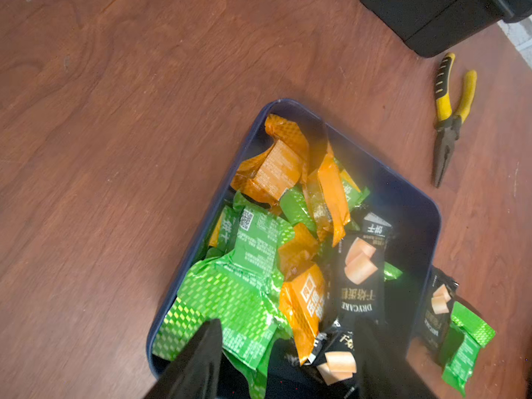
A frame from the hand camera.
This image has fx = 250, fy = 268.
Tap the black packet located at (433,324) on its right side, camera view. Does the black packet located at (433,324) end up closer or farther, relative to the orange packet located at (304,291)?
closer

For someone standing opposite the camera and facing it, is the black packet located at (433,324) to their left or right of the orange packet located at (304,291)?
left

